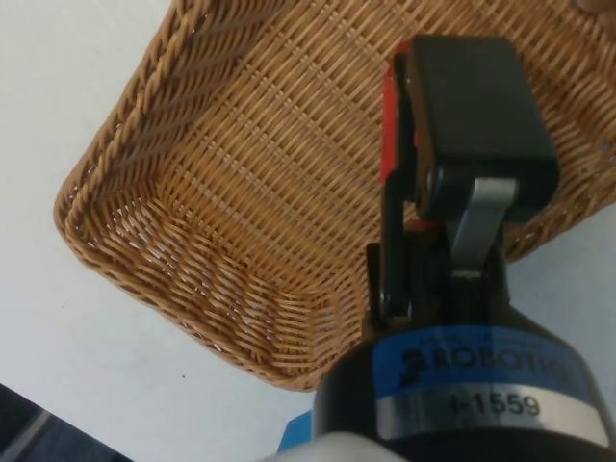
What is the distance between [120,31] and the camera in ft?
1.072

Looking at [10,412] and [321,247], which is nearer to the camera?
[321,247]

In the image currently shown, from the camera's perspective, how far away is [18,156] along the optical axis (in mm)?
403

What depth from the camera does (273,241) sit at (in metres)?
0.363

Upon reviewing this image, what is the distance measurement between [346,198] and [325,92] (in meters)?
0.062

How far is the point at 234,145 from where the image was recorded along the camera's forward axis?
0.334m

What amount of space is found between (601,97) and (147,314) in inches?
13.71

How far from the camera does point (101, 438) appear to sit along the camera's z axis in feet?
1.932

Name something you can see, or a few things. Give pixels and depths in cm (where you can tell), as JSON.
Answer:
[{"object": "woven basket", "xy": [173, 212], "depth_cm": 37.4}, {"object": "red block", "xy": [390, 124]}]

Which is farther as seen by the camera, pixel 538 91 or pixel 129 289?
pixel 129 289

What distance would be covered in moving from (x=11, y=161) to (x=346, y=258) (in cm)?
24.3

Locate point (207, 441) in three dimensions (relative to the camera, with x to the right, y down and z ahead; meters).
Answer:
(-0.094, 0.183, 0.538)

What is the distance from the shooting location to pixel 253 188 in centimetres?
34.7

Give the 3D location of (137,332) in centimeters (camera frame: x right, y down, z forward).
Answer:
(-14.1, 7.4, 47.8)

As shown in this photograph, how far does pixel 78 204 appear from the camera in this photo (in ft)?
1.051

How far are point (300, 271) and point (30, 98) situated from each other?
0.664 feet

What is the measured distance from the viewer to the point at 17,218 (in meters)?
0.439

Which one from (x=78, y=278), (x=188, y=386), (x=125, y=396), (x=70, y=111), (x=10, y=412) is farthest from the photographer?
(x=10, y=412)
